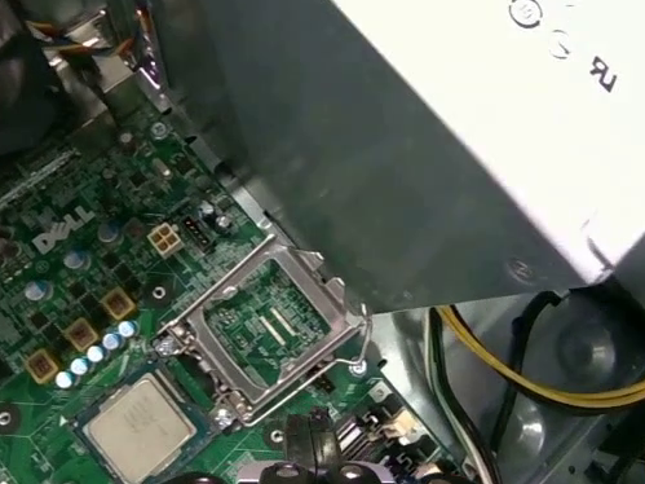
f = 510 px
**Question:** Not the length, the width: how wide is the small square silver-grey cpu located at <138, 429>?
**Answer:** ~3.4 centimeters

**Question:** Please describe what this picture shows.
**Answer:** The picture shows the inside of a desktop computer, with a processor lying on a green circuit board beside a metal-framed socket and a large metal box at the upper right.

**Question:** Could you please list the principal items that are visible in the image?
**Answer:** The visible items include a green motherboard, a processor, a processor socket, a metal power supply, several cables and part of a gripper.

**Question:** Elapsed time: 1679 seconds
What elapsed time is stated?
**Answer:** The stated elapsed time is 1679 seconds.

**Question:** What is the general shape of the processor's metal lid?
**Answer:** The metal lid of the processor is roughly square with rounded corners.

